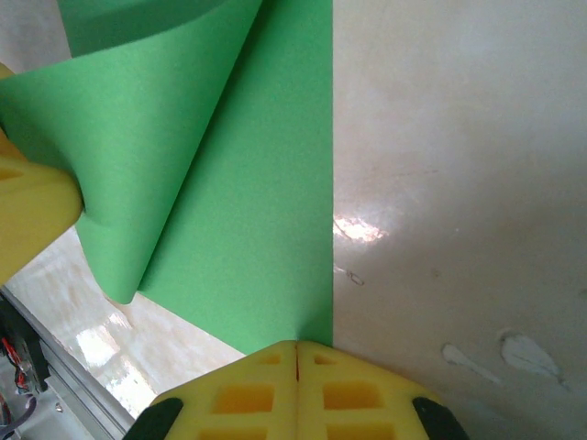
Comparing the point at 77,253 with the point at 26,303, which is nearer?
the point at 77,253

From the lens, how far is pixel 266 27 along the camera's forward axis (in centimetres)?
6.8

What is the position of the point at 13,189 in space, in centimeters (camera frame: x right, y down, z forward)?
(-6.3, -0.8, 8.0)

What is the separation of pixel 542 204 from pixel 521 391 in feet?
0.108

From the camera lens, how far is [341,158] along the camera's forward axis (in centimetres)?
6.8

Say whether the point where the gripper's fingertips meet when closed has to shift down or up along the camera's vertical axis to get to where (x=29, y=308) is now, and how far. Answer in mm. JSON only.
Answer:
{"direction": "down", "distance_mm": 34}

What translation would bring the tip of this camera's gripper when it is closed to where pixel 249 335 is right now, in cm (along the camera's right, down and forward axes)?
(-1.3, -0.3, 1.1)

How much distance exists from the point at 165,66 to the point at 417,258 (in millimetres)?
58

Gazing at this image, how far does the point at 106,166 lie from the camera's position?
0.275 feet

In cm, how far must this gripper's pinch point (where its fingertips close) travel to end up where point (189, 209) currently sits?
5.0

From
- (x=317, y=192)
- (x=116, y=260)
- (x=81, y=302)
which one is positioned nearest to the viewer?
(x=317, y=192)

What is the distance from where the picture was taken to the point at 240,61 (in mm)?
74

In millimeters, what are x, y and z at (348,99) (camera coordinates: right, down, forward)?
(10, -22, 63)

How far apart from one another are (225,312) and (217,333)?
12 millimetres

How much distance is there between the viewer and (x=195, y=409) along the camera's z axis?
0.061 m

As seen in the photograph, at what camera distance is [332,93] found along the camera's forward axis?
0.212 ft

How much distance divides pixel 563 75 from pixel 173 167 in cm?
7.5

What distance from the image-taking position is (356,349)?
0.265ft

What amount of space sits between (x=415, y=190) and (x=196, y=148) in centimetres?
5.3

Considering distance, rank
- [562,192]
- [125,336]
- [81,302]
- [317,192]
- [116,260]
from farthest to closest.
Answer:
[81,302] → [125,336] → [116,260] → [317,192] → [562,192]

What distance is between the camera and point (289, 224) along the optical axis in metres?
0.081

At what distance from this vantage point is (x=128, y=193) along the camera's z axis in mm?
90

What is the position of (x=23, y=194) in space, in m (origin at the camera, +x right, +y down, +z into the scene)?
(-0.061, -0.007, 0.081)

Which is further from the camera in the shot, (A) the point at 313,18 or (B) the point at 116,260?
(B) the point at 116,260

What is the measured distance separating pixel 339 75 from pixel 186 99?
0.031 metres

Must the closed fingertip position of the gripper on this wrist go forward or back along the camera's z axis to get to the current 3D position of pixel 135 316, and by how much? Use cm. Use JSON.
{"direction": "forward", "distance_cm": 6.3}

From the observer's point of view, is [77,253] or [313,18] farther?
[77,253]
